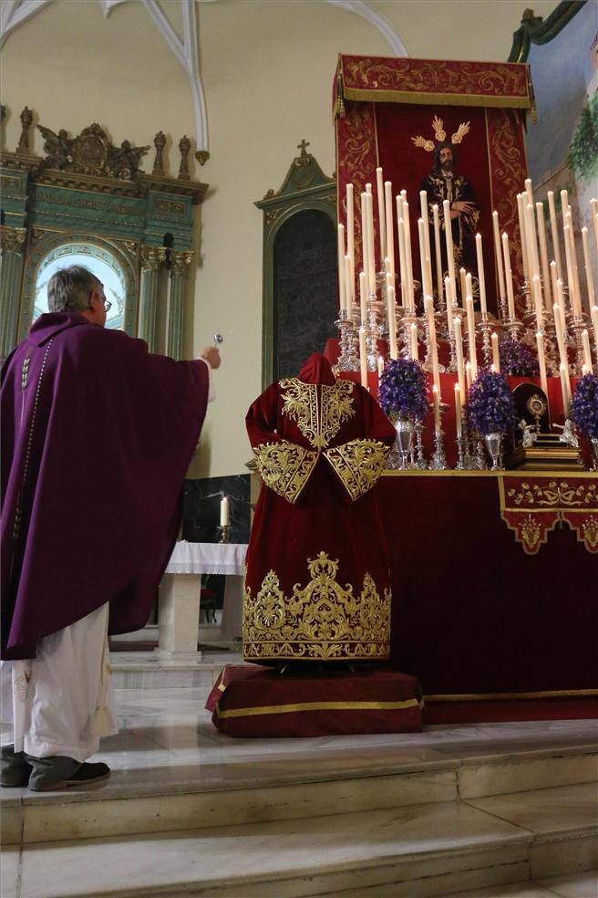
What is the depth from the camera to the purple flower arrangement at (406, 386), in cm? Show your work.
Edges: (404, 358), (404, 421)
Physical size parallel to the image plane ≈ 32.2 cm
Size in the image = 421 − 358 = 63 px
Focal length ≈ 770 px
Distance = focal length × physical size / size in the image = 770 × 32.2 / 63 = 393.6 cm
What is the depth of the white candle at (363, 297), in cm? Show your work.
Edges: (362, 272), (364, 329)
Physical size parallel to the image plane ≈ 33.5 cm
Size in the image = √((364 − 362)² + (329 − 272)²) = 57 px
Distance = focal length × physical size / size in the image = 770 × 33.5 / 57 = 452.5 cm
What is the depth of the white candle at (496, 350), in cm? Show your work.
Edges: (495, 332), (495, 372)
Physical size parallel to the image plane ≈ 23.5 cm
Size in the image = 372 − 332 = 40 px
Distance = focal length × physical size / size in the image = 770 × 23.5 / 40 = 452.4 cm
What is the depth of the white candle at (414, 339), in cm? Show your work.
Edges: (412, 322), (415, 361)
Physical size parallel to the image plane ≈ 21.8 cm
Size in the image = √((415 − 412)² + (361 − 322)²) = 39 px
Distance = focal length × physical size / size in the image = 770 × 21.8 / 39 = 430.4 cm
